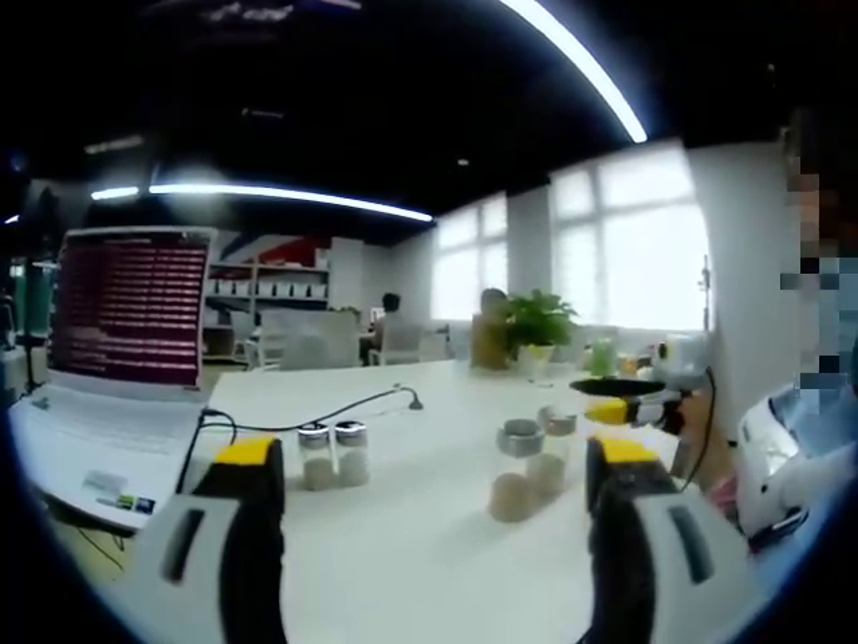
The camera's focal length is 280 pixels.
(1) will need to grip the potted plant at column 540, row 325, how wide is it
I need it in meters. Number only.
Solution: 0.273
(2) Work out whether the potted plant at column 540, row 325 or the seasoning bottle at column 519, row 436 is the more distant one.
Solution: potted plant
